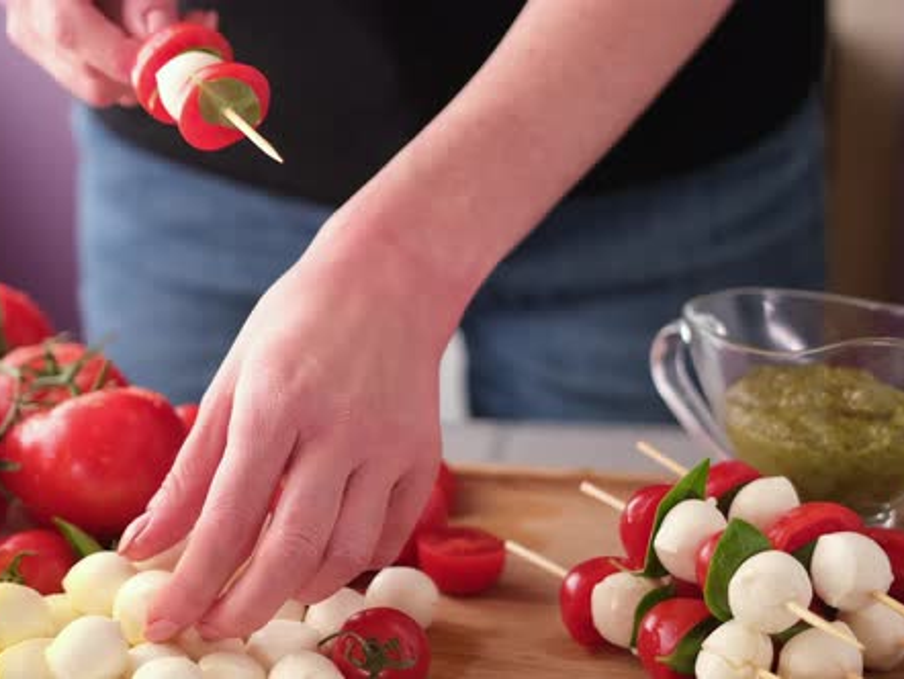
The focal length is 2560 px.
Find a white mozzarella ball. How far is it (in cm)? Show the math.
Position in the image: (767, 592)
Edge pixels: (735, 618), (800, 563)
Size in pixels = √((800 - 735)² + (618 - 563)²) = 85 px
Real size ≈ 3.0 cm
Depth = focal length × real size / size in pixels = 2560 × 3.0 / 85 = 90.4 cm
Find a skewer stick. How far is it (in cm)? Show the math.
Position in the image: (823, 624)
Edge pixels: (786, 604), (864, 649)
Size in pixels = √((864 - 786)² + (649 - 604)²) = 90 px
Real size ≈ 3.2 cm
Depth = focal length × real size / size in pixels = 2560 × 3.2 / 90 = 91.0 cm
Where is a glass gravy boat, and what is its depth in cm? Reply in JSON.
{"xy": [827, 387], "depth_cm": 104.2}
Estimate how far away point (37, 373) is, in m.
1.080
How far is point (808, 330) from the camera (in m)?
1.115
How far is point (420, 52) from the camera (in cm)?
122.4
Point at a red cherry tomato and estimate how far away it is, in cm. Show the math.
Position in the image: (168, 52)
Edge pixels: (136, 95), (207, 27)
Size in pixels = √((207 - 136)² + (95 - 27)²) = 98 px
Real size ≈ 3.6 cm
Depth = focal length × real size / size in pixels = 2560 × 3.6 / 98 = 94.0 cm
